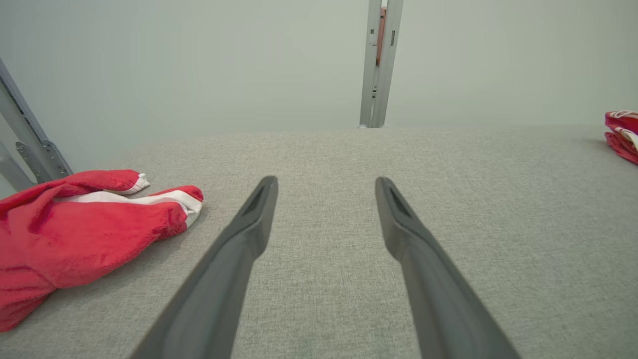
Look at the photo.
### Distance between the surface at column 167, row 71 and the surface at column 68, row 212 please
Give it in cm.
57.1

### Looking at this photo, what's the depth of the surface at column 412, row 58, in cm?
64.4

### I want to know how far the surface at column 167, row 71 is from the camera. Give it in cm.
64.0

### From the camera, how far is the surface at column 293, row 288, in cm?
18.9

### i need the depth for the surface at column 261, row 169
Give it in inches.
12.5

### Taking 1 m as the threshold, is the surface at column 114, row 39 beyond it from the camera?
no

